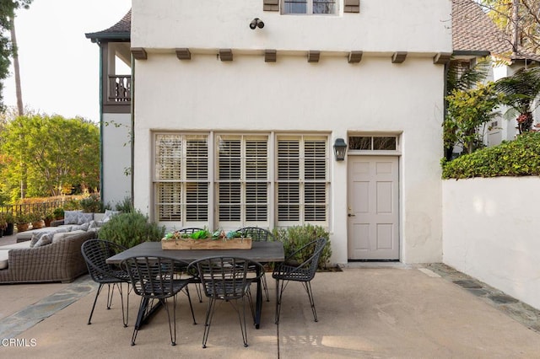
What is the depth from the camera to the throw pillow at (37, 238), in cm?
534.2
